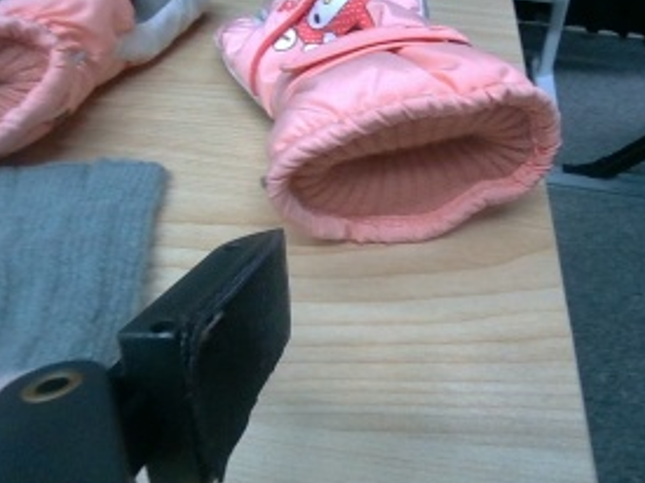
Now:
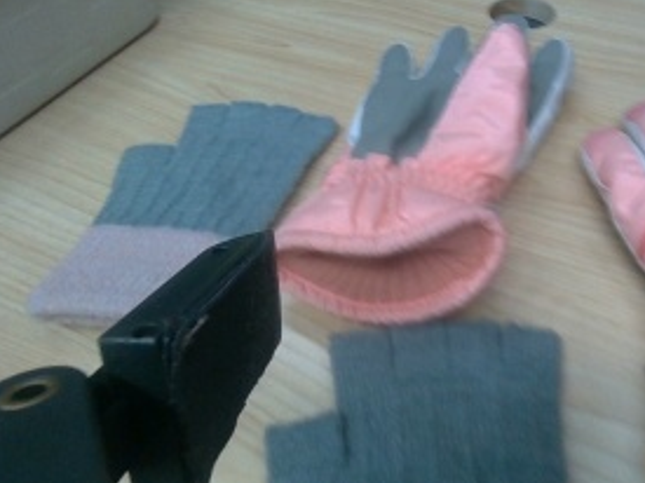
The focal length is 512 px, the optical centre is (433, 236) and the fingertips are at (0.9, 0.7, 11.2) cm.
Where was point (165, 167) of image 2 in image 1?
out of view
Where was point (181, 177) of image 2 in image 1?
out of view
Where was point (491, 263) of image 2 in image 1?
[49, 78]
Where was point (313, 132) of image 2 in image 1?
out of view
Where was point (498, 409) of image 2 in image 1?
[62, 222]
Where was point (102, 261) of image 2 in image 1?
out of view
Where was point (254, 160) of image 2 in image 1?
out of view
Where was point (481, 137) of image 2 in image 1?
out of view
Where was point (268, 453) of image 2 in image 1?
out of view
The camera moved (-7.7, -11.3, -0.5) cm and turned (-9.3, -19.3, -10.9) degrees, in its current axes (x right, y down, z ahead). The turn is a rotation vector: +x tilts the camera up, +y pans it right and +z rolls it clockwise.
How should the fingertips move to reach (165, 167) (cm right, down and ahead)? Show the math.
In image 1: out of view, so can't triangulate
Estimated depth ≈ 28.1 cm
Right of the camera = (x − centre x) × depth / focal length = (165 − 433) × 28.1 / 512 = -14.7 cm
Down from the camera = (y − centre y) × depth / focal length = (167 − 236) × 28.1 / 512 = -3.8 cm
Offset = (right, down, depth) − fingertips = (-14.7, -3.8, 28.1) − (0.9, 0.7, 11.2) = (-15.6, -4.5, 16.9) cm
Between the fingers? no
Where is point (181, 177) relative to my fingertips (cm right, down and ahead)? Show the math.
In image 1: out of view, so can't triangulate
Estimated depth ≈ 27.3 cm
Right of the camera = (x − centre x) × depth / focal length = (181 − 433) × 27.3 / 512 = -13.4 cm
Down from the camera = (y − centre y) × depth / focal length = (177 − 236) × 27.3 / 512 = -3.1 cm
Offset = (right, down, depth) − fingertips = (-13.4, -3.1, 27.3) − (0.9, 0.7, 11.2) = (-14.3, -3.8, 16.1) cm
Between the fingers? no
